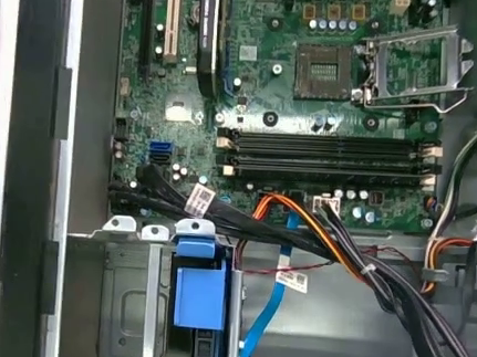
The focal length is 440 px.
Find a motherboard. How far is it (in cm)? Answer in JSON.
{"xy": [248, 96], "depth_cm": 33.8}
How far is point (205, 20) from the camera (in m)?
0.272
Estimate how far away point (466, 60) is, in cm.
30.1
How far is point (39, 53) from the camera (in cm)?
18.7
